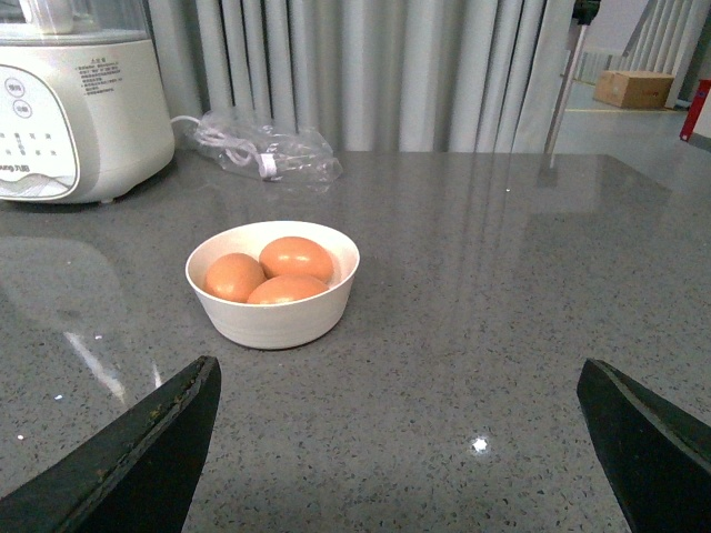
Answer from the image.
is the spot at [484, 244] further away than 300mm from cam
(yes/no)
Yes
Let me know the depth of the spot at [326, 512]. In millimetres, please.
It's 202mm away.
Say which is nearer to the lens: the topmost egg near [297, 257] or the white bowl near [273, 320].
Looks like the white bowl.
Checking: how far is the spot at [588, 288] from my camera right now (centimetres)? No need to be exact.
It's roughly 37cm from the lens.
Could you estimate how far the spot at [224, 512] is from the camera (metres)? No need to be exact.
About 0.20m.
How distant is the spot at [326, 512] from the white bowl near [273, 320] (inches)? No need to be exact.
About 4in, straight-line.
